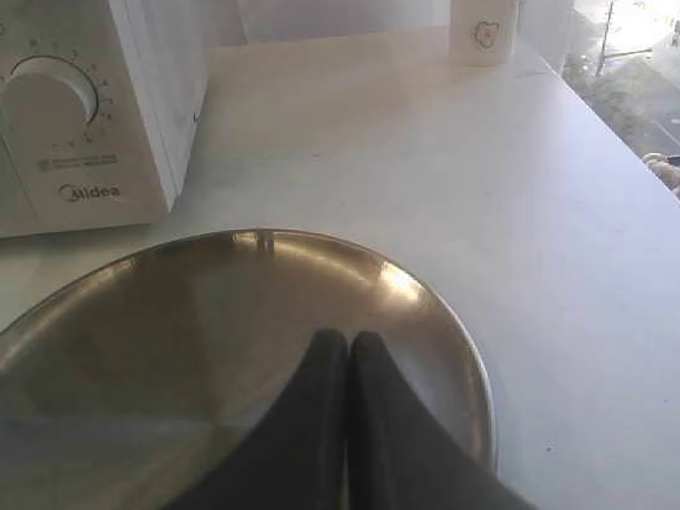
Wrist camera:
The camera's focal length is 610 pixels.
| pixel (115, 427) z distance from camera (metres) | 0.289 |
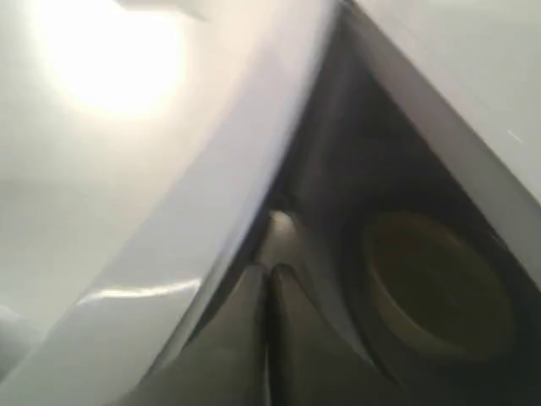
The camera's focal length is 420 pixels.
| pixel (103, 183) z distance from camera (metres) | 0.438 |
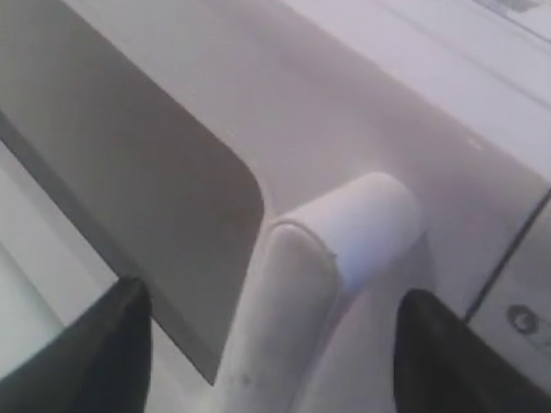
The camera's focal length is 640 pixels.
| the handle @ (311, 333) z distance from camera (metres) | 0.127 |
